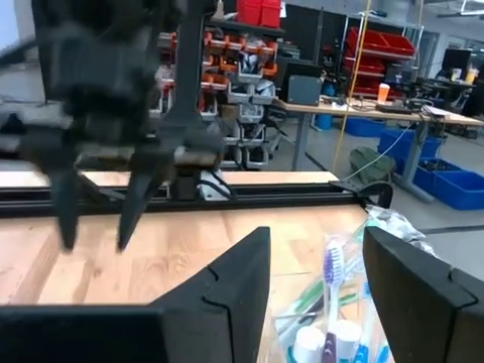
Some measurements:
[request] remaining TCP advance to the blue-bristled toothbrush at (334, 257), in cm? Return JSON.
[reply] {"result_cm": 10.4}
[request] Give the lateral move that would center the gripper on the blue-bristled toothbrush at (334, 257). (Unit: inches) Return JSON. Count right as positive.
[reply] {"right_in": 1.0}
